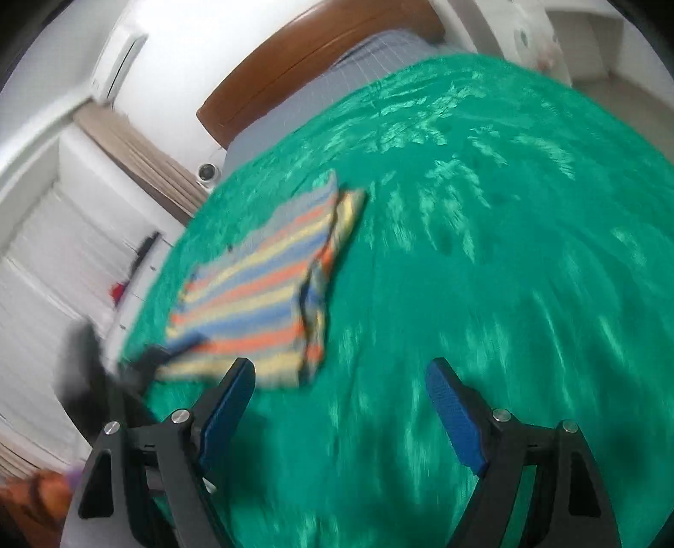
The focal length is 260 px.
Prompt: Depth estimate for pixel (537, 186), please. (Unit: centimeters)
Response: 14.3

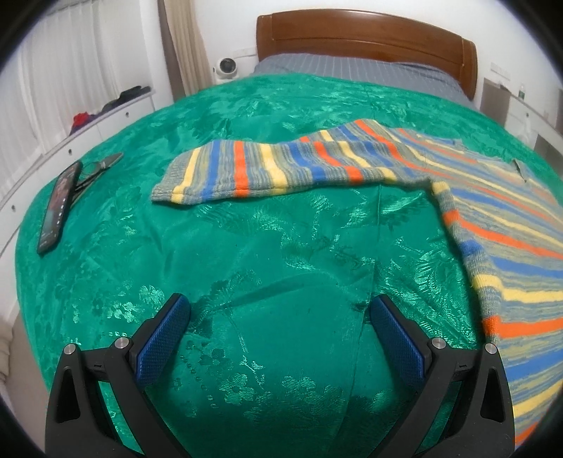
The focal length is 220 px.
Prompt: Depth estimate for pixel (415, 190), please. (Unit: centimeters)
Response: 14.2

